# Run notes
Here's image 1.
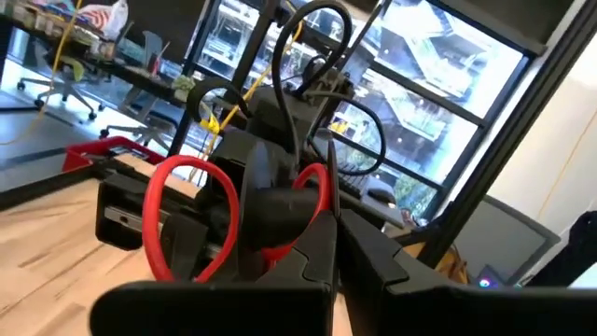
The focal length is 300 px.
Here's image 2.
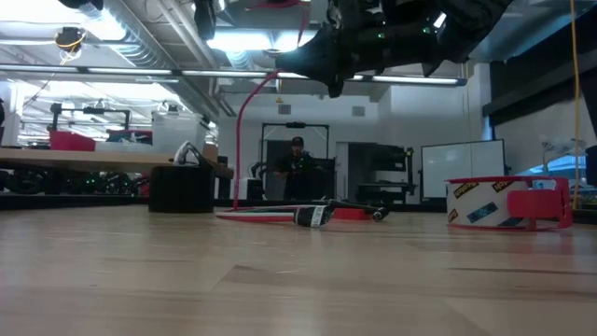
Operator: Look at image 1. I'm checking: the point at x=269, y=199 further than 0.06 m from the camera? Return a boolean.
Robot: true
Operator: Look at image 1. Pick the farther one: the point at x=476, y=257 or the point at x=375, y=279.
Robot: the point at x=476, y=257
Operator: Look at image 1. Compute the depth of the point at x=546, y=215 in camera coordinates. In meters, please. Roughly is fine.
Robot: 2.8 m
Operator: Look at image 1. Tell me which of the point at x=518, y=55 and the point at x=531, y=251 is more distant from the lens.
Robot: the point at x=518, y=55
